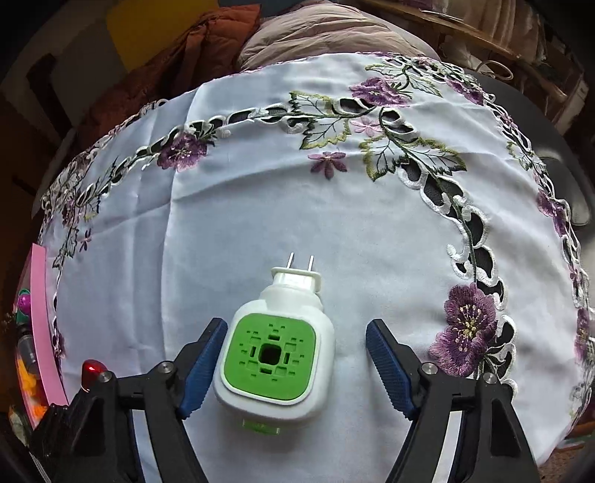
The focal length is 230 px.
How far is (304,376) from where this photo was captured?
0.078 metres

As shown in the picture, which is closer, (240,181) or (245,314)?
(245,314)

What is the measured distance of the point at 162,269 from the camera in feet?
0.493

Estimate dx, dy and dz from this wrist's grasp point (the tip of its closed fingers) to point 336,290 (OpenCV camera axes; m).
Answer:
(0.022, -0.019, 0.002)

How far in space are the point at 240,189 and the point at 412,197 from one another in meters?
0.126

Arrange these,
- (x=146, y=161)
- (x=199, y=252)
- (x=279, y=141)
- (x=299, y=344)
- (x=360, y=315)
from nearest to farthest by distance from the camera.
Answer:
(x=299, y=344), (x=360, y=315), (x=199, y=252), (x=279, y=141), (x=146, y=161)

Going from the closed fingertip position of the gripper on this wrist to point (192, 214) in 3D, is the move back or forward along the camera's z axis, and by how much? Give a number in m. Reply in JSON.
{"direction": "forward", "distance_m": 0.032}

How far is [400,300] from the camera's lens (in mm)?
123

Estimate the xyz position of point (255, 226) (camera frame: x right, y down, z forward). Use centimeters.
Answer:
(-2.7, -2.3, 15.1)

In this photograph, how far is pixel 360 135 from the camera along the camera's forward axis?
164mm

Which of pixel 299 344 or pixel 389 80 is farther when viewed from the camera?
pixel 389 80

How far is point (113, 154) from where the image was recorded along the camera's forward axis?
0.218 metres

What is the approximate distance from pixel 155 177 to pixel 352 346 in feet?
0.728

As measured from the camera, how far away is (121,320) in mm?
142

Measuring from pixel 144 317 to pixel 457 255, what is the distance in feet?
0.739

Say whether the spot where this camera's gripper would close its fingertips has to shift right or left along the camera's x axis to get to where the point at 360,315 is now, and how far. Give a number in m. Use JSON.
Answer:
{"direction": "right", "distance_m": 0.036}

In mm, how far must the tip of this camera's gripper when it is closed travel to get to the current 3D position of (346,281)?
37

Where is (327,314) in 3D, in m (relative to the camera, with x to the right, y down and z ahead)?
(0.018, 0.031, 0.128)

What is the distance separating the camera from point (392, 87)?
0.599 ft

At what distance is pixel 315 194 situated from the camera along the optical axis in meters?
0.152

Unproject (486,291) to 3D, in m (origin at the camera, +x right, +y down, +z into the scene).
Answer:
(0.127, 0.021, 0.112)

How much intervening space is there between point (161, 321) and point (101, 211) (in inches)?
6.43

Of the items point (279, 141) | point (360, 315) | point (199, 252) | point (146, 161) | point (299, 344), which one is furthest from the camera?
point (146, 161)

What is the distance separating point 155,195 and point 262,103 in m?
0.140

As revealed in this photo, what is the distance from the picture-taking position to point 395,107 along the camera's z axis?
17.0 centimetres

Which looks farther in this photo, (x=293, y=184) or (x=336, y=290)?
(x=293, y=184)

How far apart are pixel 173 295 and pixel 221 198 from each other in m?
0.080
